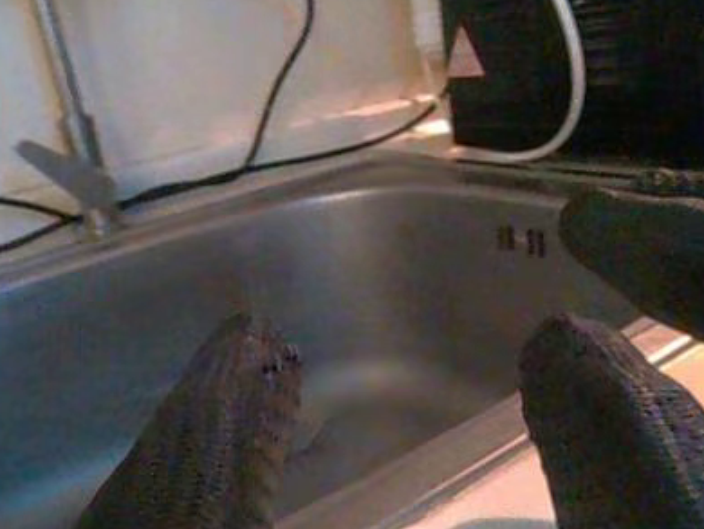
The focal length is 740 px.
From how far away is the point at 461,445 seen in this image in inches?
8.20

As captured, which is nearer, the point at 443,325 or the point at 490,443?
the point at 490,443

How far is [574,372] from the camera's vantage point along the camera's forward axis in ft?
0.281

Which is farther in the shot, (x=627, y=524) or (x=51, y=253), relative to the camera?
(x=51, y=253)

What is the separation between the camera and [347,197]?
59.3 cm

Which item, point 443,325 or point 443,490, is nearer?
point 443,490

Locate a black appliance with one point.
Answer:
(665, 13)

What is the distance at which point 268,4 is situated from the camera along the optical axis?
0.650 meters

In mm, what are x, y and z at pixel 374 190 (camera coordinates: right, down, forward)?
(18, -59, 594)

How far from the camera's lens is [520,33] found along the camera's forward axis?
0.548 meters

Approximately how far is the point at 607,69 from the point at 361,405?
313mm

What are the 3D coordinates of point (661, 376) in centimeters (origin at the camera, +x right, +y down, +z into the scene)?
(3.4, 1.2, 8.0)

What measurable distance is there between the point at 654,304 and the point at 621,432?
9.1 cm

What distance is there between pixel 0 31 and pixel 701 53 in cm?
47.3

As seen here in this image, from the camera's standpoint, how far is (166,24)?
605 millimetres

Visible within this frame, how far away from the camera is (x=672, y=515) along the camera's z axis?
62 millimetres

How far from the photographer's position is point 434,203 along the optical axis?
0.570 metres

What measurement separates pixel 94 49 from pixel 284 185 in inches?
7.13
